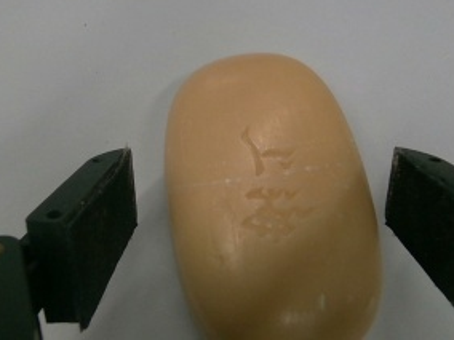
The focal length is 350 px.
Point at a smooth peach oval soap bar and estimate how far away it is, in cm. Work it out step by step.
Location: (270, 208)
Edges: (171, 212), (368, 188)
Size in the image = √((368 − 171)² + (212 − 188)²) = 198 px
Actual size ≈ 5.5 cm
Distance from the camera = focal length × actual size / size in the image = 350 × 5.5 / 198 = 9.7 cm
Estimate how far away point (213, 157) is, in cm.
9.5
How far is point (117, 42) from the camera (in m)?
0.136
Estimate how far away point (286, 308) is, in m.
0.083
